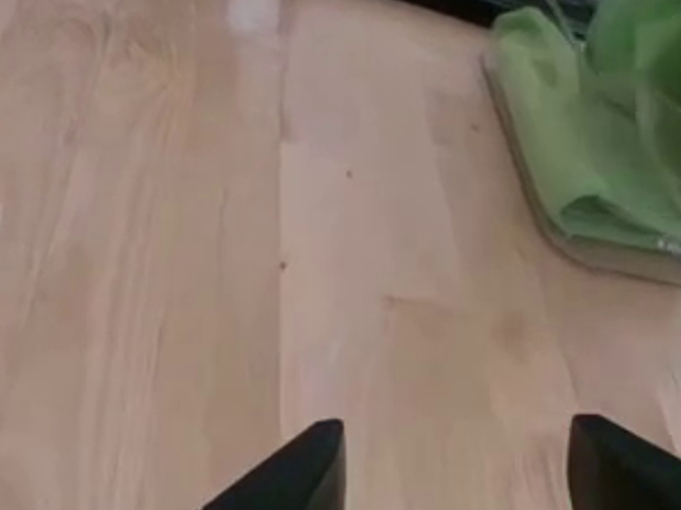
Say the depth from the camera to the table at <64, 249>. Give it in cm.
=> 30.1
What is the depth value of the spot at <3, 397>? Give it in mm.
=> 248
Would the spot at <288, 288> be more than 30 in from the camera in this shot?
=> No.
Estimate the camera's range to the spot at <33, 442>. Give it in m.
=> 0.240
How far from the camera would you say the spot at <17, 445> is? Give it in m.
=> 0.237
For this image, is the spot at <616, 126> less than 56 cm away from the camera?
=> Yes.
